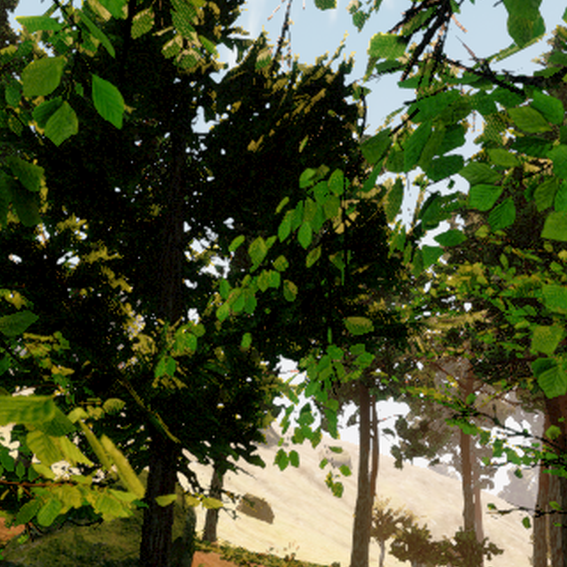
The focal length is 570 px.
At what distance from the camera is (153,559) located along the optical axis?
6.79 m

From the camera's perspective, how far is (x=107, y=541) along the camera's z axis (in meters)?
10.7

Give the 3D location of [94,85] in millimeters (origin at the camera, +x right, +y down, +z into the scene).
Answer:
(-633, -635, 1919)

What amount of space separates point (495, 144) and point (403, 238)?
25.0 inches

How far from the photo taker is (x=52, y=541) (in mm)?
10667

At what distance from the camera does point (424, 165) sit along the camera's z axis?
9.00 ft

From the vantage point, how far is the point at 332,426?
3.14 meters

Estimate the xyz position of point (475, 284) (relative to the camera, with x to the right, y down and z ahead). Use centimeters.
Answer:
(432, 19, 1453)

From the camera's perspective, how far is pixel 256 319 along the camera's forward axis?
6673mm

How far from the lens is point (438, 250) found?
3.55 meters

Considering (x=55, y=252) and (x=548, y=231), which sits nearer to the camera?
(x=548, y=231)

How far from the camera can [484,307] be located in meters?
29.7

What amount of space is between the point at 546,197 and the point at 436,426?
7665cm

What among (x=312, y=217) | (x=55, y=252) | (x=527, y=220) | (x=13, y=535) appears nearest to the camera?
(x=312, y=217)

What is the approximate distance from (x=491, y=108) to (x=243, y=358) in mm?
6137

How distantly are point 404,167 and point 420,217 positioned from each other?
0.50 m

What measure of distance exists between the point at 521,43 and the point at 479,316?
21.0 ft

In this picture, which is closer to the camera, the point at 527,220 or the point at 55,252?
the point at 55,252

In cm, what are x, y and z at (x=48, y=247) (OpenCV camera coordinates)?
(-183, -28, 425)

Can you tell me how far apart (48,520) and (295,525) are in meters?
79.2

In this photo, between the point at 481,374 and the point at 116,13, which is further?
the point at 481,374

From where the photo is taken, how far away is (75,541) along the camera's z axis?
10634 mm

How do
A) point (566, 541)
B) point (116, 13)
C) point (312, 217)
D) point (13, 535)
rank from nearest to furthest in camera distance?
point (116, 13), point (312, 217), point (13, 535), point (566, 541)
